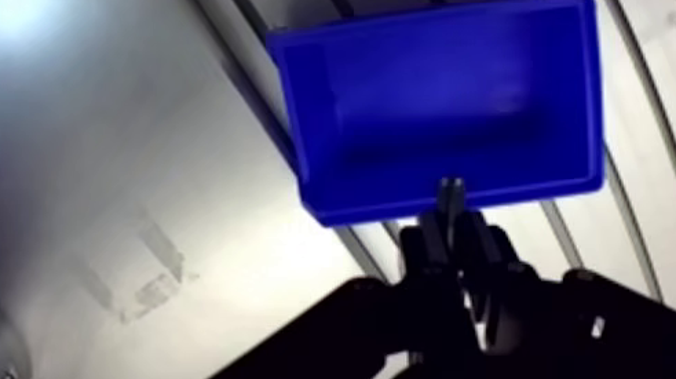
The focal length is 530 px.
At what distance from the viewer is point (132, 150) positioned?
33.9cm

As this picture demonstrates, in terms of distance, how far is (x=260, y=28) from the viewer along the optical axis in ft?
1.043

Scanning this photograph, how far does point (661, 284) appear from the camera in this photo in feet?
1.153

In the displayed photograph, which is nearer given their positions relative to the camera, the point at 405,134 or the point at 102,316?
the point at 405,134

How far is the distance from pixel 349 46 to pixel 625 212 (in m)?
0.227

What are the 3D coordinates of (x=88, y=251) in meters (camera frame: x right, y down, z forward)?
(-0.192, 0.048, 0.373)

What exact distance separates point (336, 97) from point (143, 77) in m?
0.126

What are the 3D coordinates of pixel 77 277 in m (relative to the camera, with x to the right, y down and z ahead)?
(-0.209, 0.071, 0.383)

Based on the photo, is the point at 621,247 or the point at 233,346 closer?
the point at 621,247

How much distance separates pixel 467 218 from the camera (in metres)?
0.167

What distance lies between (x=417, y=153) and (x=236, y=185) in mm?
119

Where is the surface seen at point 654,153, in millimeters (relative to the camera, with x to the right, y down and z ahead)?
(217, -24, 315)

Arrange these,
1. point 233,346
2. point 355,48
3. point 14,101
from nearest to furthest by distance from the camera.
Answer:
1. point 355,48
2. point 14,101
3. point 233,346

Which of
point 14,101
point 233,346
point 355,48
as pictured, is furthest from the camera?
point 233,346

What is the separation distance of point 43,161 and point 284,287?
20.2 cm

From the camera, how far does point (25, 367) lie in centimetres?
42.5

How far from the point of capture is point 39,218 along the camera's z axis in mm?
367

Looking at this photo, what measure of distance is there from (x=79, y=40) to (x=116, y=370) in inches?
10.95

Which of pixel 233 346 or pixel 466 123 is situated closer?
pixel 466 123

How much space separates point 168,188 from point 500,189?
8.48 inches

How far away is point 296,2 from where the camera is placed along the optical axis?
1.001 feet

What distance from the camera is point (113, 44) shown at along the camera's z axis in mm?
314

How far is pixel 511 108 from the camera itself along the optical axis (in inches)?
12.40
